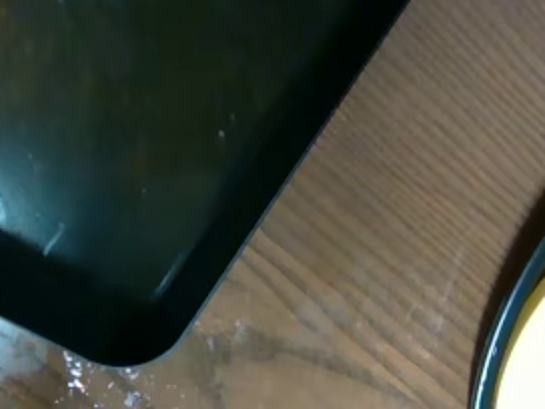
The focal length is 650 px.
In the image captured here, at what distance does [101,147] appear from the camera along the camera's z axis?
241 millimetres

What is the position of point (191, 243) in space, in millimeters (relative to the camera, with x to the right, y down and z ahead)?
(-32, 16, 256)

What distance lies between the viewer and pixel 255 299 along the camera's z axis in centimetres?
27.1

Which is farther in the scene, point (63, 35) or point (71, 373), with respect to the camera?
point (71, 373)

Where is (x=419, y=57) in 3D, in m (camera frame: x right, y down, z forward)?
(0.055, -0.055, 0.254)

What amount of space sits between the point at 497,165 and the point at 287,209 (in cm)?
8.7

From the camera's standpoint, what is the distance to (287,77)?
0.800 feet

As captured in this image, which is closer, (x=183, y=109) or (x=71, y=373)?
(x=183, y=109)

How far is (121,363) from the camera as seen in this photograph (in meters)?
0.230

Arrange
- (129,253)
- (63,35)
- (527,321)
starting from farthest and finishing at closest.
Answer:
(527,321)
(129,253)
(63,35)

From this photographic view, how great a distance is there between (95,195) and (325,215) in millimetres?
91

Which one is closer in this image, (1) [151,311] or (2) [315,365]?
(1) [151,311]

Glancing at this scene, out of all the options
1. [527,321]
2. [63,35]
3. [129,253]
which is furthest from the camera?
[527,321]

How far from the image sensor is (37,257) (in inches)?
9.79

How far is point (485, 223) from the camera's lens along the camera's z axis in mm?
277

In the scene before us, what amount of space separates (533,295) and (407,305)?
5.1 cm

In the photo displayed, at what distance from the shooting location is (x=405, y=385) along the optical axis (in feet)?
0.966

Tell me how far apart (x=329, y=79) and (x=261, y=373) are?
0.129 m

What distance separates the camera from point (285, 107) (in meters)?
0.246

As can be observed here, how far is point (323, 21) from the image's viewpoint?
241 millimetres

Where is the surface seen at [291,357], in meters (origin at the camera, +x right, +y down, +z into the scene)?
(0.008, 0.067, 0.282)

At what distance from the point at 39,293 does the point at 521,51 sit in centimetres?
20.8

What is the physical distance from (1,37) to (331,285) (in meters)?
0.159
